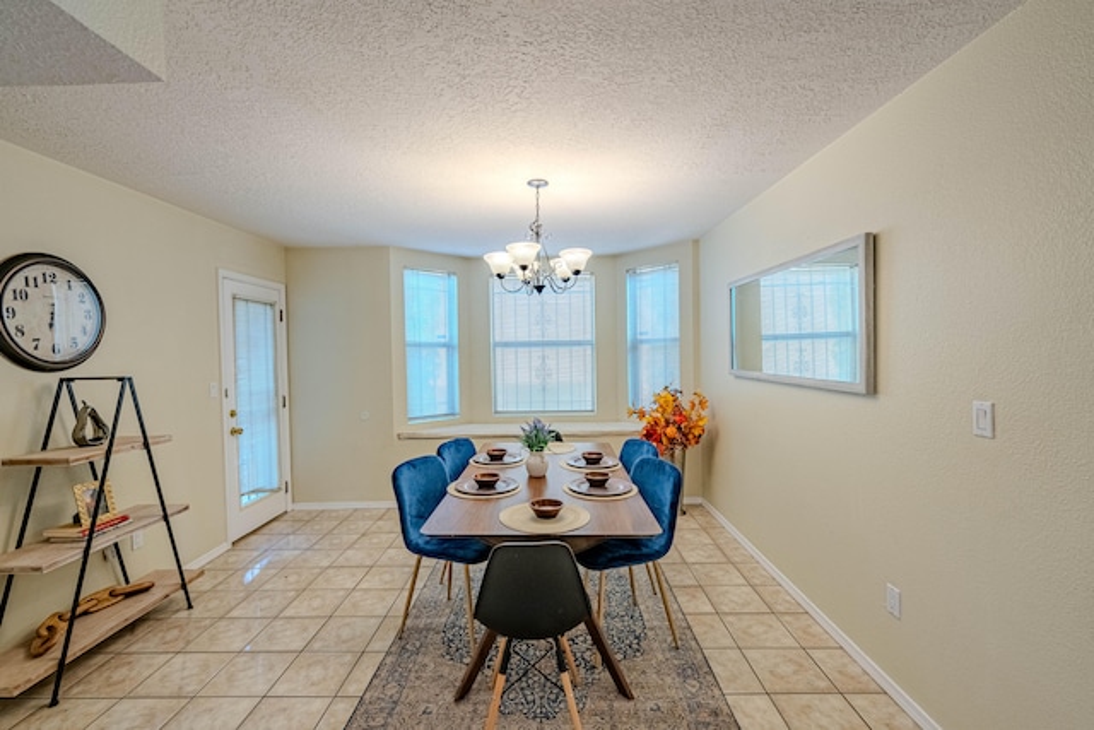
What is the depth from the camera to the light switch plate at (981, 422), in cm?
160.1
